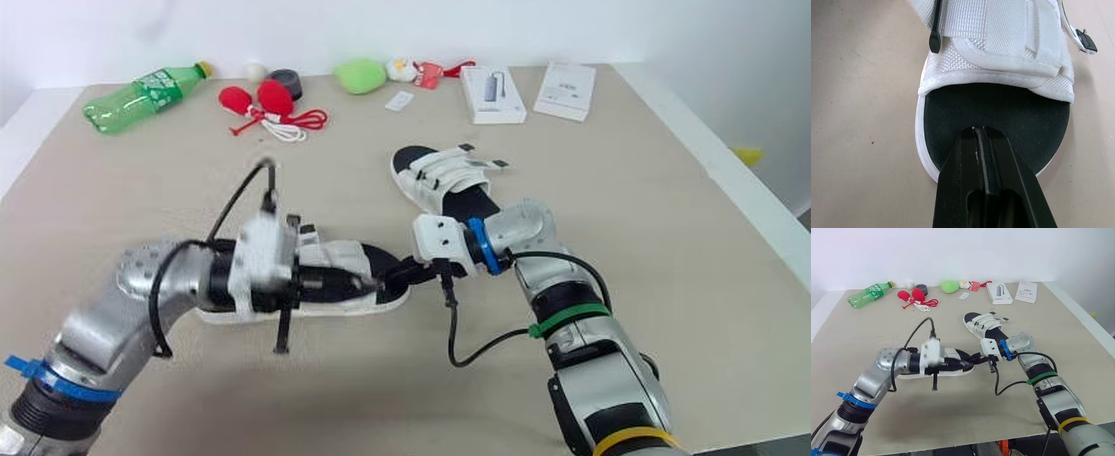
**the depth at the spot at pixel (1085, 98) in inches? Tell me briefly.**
Roughly 6.3 in.

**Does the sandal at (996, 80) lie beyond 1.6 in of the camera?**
Yes.

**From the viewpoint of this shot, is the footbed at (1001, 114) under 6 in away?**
Yes.

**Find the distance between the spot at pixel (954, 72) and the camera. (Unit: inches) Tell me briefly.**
Somewhere near 3.4 in.

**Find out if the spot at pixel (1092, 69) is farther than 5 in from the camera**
Yes.

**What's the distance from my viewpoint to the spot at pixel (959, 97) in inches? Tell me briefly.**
Estimated at 3.9 in.

